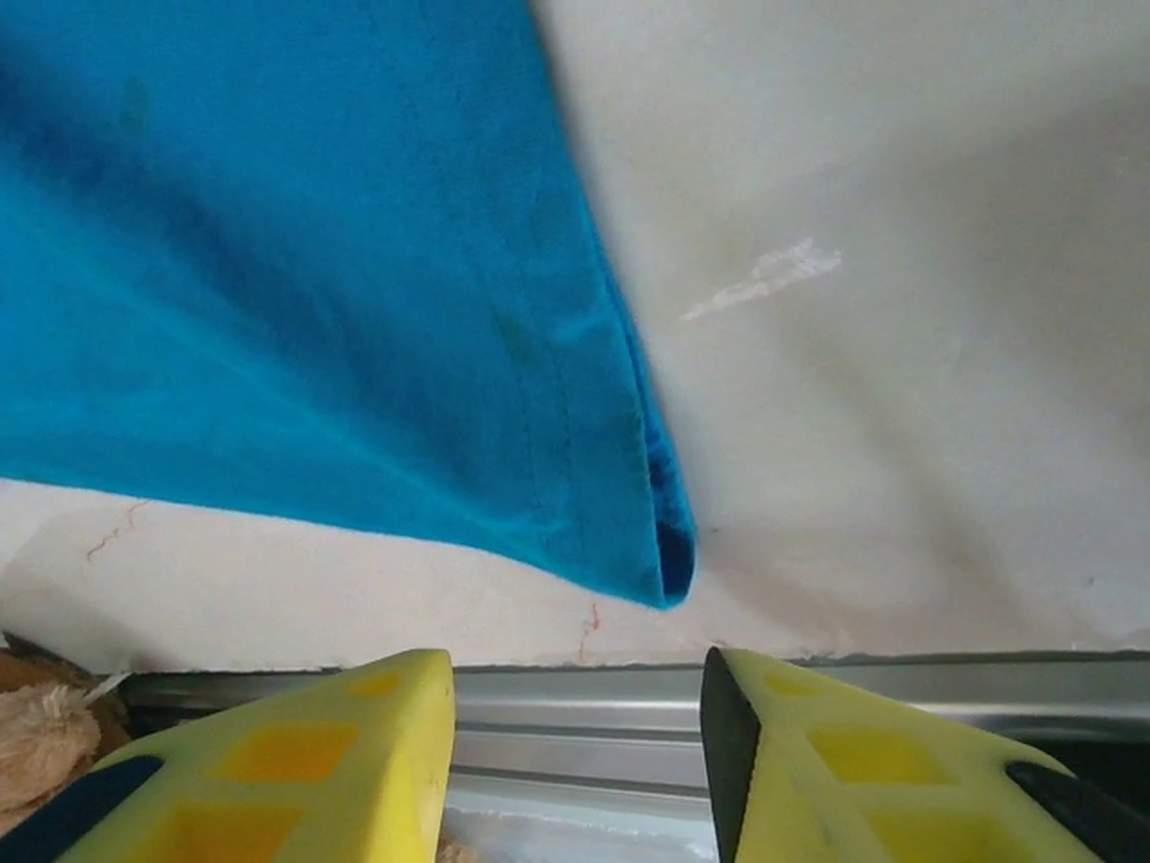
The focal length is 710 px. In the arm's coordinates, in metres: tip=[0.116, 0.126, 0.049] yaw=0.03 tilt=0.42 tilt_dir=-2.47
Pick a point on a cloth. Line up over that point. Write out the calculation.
Cloth: pixel (309, 286)
Where the gripper would land: (654, 499)
Offset right in the picture ≈ -0.062 m
Offset up in the picture ≈ 0.028 m
Picture right, in the arm's axes = (cos(yaw), sin(yaw)) = (cos(0.03), sin(0.03)) = (1.000, 0.030)
Picture up, in the arm's axes = (-sin(yaw), cos(yaw)) = (-0.030, 1.000)
Move = offset right × picture right + offset up × picture up = -0.062 × (1.000, 0.030) + 0.028 × (-0.030, 1.000) = (-0.063, 0.026) m
New position = tip + move = (0.116, 0.126) + (-0.063, 0.026) = (0.053, 0.152) m
Distance to move = √((-0.063)² + 0.026²) = 0.068 m
Lined up before moving (within 0.02 m)? 0.068 ≥ 0.02, so no
